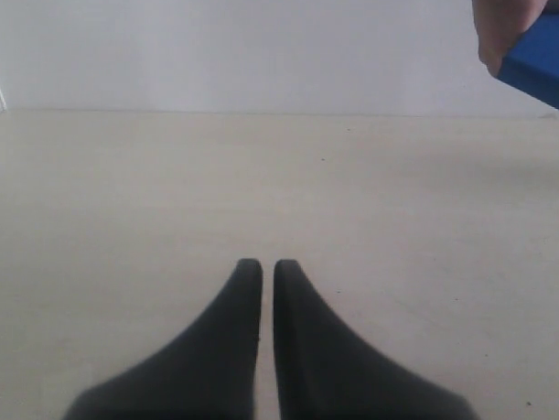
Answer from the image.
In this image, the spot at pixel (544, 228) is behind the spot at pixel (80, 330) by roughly 10.3 cm.
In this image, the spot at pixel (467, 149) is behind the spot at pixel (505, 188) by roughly 8.2 cm.
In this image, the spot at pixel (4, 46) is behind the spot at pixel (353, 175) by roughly 9.9 cm.
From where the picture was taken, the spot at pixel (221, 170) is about 55.7 cm away.
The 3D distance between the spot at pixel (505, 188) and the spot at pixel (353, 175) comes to 17.0 cm.
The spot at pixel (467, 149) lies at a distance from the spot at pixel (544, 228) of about 17.3 cm.
